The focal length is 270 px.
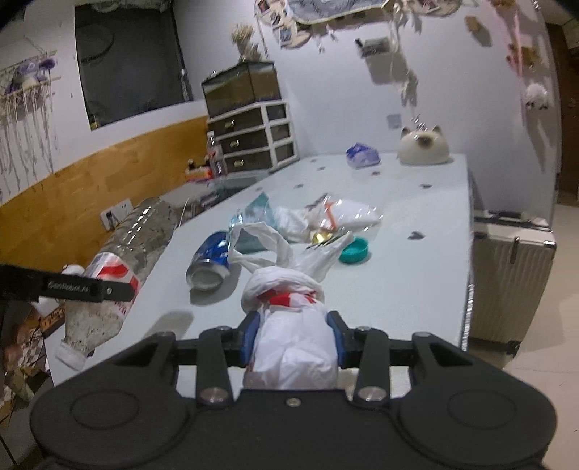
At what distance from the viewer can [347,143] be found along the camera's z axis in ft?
3.460

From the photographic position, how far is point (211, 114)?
43.09 inches

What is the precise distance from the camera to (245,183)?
3.492 ft

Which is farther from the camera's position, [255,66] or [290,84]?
[290,84]

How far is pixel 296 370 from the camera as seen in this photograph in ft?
0.300

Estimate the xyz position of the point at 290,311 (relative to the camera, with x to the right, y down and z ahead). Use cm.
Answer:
(-0.2, 2.8, 12.6)

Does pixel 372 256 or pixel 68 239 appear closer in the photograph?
pixel 372 256

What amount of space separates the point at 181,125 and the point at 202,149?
0.617 ft

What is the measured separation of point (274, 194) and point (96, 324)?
2.076 ft

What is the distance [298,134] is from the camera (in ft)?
3.790

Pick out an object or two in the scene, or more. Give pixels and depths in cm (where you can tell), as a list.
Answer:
- crushed blue can (210, 262): 35.9 cm
- cat-shaped ornament (425, 146): 70.7 cm
- blue-white pouch (362, 155): 81.6 cm
- ribbed suitcase (510, 274): 69.6 cm
- knotted white plastic bag (293, 325): 11.2 cm
- teal lid (355, 249)

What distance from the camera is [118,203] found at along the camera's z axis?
1033mm

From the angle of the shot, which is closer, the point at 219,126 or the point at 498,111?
the point at 498,111

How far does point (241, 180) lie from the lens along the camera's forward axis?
3.528ft

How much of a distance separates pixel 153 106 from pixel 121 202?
56.5cm

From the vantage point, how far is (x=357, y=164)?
828mm

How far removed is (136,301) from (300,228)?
32.0cm

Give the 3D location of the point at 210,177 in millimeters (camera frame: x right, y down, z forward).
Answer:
(-403, -356, 1209)
